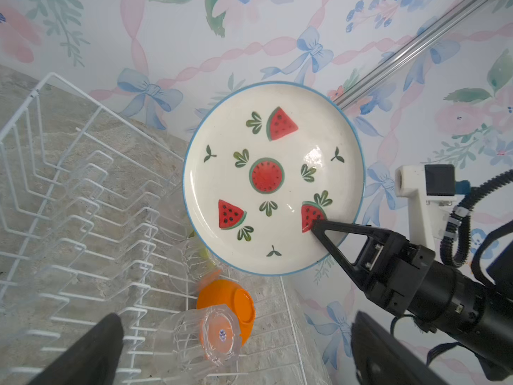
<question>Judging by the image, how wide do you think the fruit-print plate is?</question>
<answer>Something like 0.211 m.</answer>
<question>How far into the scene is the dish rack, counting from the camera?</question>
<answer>It's roughly 0.287 m from the lens.</answer>
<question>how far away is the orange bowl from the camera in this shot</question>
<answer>I'd say 0.394 m.</answer>
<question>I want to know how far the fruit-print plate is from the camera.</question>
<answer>That's 0.289 m.</answer>
